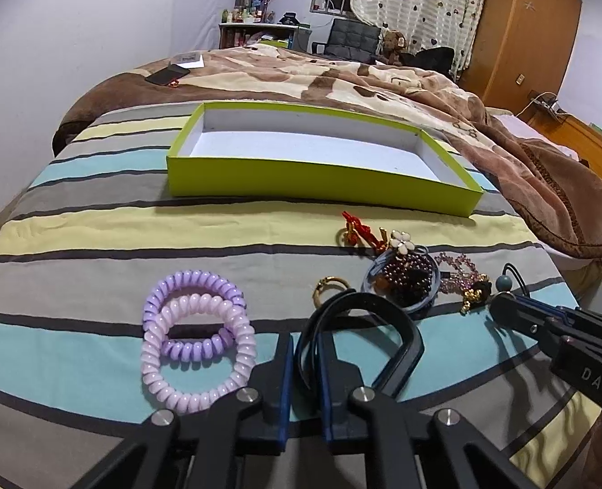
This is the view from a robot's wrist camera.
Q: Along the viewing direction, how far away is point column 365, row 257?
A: 17.8 cm
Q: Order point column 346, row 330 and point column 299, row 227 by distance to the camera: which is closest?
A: point column 346, row 330
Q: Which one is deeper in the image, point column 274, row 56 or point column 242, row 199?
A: point column 274, row 56
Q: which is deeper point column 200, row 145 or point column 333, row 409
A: point column 200, row 145
